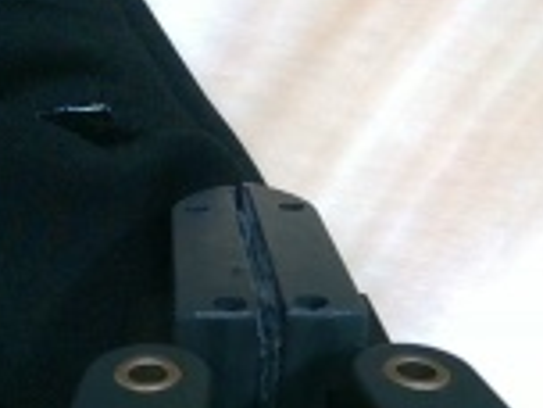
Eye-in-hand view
Prompt: Please report how much more distance separates the camera from point (287,102) than from point (26,252). [centimetres]
Response: Estimated 3.4 cm.

Prompt: Please report how much more distance separates the camera from point (423,105) than from point (191,356). [centimetres]
Response: Estimated 5.8 cm.

Prompt: Please report how much more distance separates the camera from point (366,152) than from point (187,170). [centimetres]
Response: Estimated 2.3 cm.

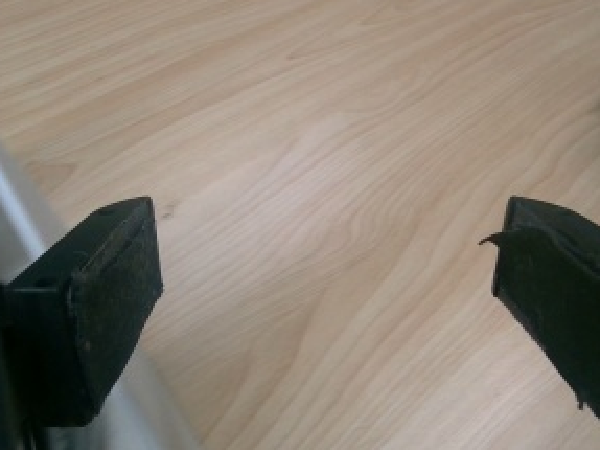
Prompt: Please report how much more distance separates the camera from point (38,103) than from point (256,442). [centimetres]
Response: Estimated 7.3 cm.

